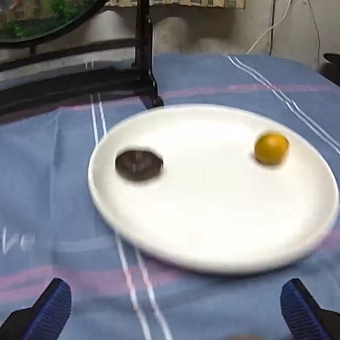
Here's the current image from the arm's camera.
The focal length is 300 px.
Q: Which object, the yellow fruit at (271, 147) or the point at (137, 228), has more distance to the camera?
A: The yellow fruit at (271, 147) is more distant.
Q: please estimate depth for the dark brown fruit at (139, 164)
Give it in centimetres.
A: I'd estimate 29.5 centimetres.
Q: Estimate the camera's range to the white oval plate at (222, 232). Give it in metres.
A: Close to 0.256 metres.
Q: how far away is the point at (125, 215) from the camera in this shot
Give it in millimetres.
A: 262 millimetres.
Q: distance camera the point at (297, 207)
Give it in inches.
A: 11.1 inches from the camera.
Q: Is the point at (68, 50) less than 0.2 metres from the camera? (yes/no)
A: no
